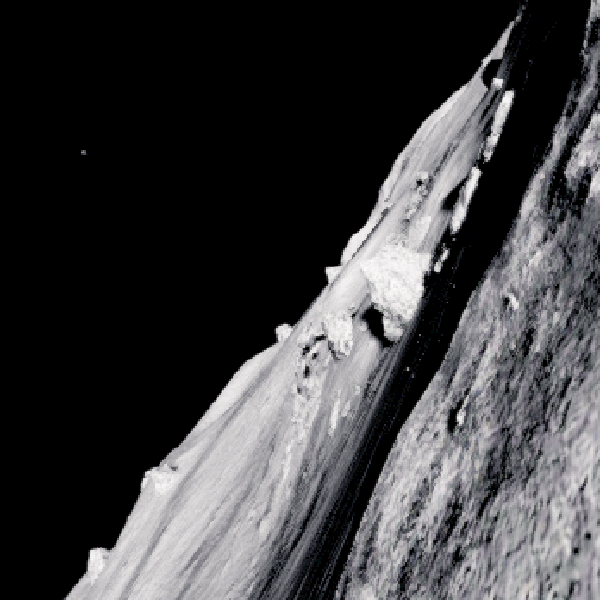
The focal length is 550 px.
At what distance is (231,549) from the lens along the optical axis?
35.4 metres

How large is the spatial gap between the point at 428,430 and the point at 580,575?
1836 mm

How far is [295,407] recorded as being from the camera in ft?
112

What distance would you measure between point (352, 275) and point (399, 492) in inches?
1593

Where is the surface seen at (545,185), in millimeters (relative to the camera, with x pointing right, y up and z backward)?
(1571, 727, -3254)

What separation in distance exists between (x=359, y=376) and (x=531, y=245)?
23.4 m

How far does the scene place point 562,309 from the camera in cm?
242

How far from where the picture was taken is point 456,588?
232 cm

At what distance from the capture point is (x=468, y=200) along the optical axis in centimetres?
1411

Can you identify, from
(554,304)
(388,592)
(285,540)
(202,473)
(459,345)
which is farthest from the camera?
(202,473)

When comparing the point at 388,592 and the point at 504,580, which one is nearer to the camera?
the point at 504,580

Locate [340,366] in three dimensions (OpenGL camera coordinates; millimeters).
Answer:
(2331, -3210, -29417)

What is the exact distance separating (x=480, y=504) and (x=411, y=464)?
1.04 meters

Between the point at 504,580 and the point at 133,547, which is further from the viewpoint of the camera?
the point at 133,547

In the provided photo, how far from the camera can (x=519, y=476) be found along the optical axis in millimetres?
2187

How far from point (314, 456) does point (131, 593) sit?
106 feet

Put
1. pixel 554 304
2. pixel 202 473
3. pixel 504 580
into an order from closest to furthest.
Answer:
pixel 504 580, pixel 554 304, pixel 202 473

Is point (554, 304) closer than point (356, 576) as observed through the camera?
Yes

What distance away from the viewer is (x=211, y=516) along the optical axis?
1877 inches

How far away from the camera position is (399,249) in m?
21.5

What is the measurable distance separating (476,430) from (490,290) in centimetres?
100

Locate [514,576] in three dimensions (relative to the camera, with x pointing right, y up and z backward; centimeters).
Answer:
(74, -92, -196)

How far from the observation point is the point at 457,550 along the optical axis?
2456 mm
